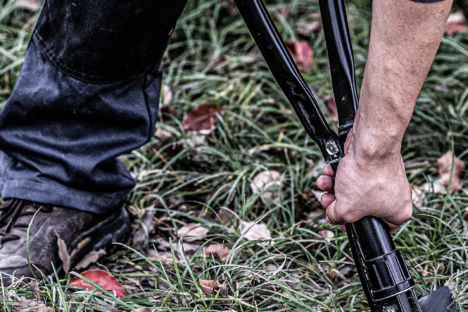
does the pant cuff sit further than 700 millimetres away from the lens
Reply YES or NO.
YES
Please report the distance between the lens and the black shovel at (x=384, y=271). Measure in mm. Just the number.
1107
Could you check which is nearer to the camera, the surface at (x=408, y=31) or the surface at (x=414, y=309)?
surface at (x=408, y=31)
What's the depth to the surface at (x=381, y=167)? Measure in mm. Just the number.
1052
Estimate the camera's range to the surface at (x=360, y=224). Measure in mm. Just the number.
1109
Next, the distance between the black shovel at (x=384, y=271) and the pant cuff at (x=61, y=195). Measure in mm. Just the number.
466
